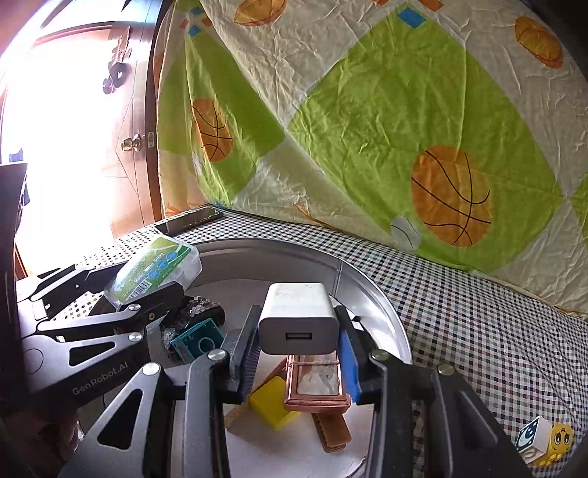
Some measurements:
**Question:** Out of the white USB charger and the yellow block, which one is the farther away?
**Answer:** Between the white USB charger and the yellow block, the greater distance from the camera belongs to the yellow block.

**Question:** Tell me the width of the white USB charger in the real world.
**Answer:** The span of the white USB charger from edge to edge is 3.5 centimetres.

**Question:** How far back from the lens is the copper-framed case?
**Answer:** The range from the camera to the copper-framed case is 12.7 centimetres.

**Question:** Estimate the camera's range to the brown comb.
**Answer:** The brown comb sits 11.1 centimetres from the camera.

